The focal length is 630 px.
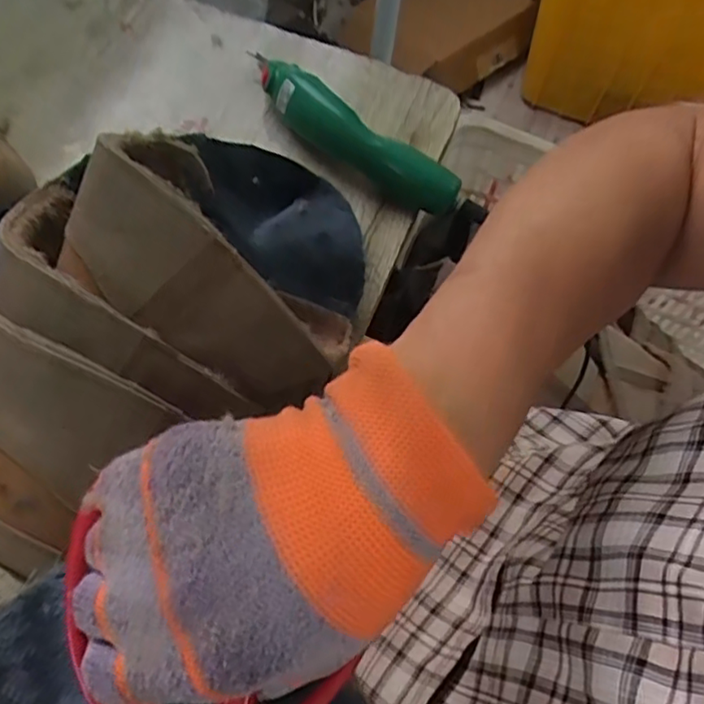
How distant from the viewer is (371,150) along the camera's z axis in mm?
518

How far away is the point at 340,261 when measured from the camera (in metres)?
0.46

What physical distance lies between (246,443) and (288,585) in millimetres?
42

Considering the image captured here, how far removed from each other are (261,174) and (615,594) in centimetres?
38.1

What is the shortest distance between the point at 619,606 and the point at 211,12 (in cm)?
65.4

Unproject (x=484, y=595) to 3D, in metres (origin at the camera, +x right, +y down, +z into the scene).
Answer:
(0.071, 0.132, 0.339)

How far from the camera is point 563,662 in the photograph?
0.776 feet

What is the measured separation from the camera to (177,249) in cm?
33.4

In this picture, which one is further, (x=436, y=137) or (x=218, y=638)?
(x=436, y=137)

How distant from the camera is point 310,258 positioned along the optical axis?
0.46 metres

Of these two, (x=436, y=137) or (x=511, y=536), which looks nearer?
(x=511, y=536)

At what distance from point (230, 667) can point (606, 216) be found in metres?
0.22

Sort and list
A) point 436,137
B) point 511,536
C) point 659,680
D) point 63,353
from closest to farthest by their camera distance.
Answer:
point 659,680
point 63,353
point 511,536
point 436,137

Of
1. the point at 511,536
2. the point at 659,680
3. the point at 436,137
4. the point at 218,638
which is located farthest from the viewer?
the point at 436,137

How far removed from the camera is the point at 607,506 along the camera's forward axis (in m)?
0.26

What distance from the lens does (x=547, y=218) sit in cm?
24.9

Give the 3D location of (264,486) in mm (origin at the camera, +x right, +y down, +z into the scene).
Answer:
(-25, 39, 180)

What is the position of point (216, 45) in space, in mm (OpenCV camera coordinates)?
(-135, -306, 626)

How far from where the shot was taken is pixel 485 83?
1.34m

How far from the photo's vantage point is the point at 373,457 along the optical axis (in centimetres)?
18.4

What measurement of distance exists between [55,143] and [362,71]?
30.0 centimetres

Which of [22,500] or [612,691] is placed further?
[22,500]

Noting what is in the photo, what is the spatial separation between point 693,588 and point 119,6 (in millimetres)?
713
